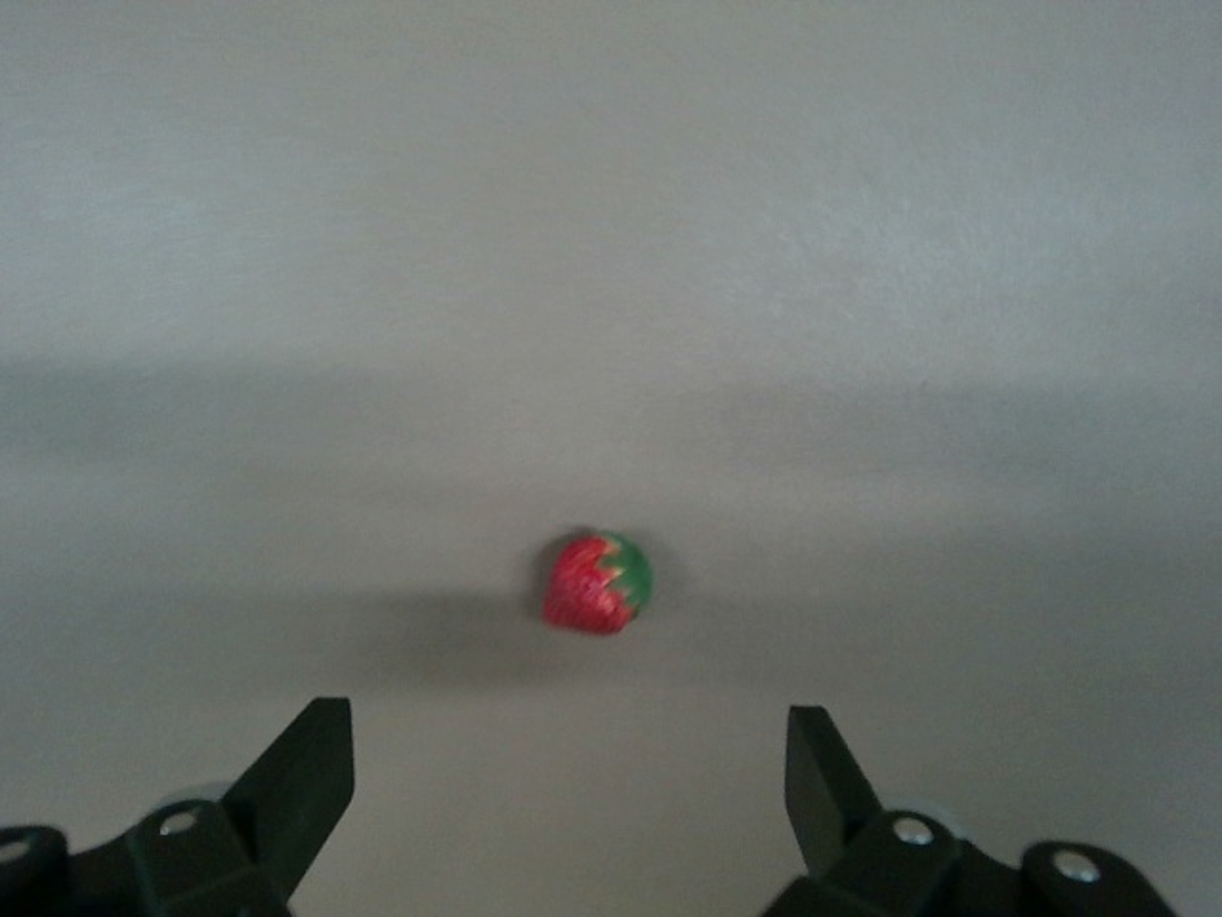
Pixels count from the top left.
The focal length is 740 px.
[request] open gripper how much for the strawberry?
[reply] 3.1 centimetres
[request] If I'm looking through this camera, how far away is the strawberry?
[reply] 23.3 centimetres
